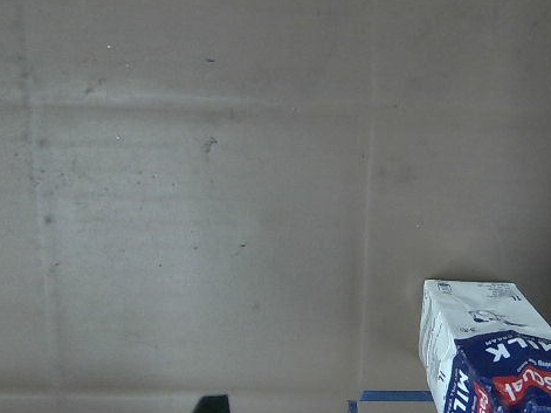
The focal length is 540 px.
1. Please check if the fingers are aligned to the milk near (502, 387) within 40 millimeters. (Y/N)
N
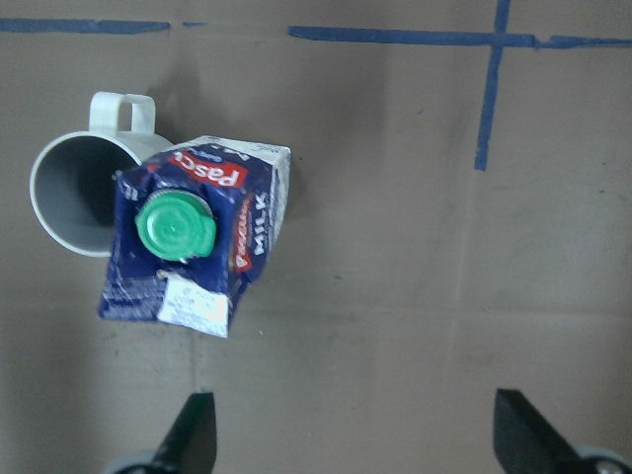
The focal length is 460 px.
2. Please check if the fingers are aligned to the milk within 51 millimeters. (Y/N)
N
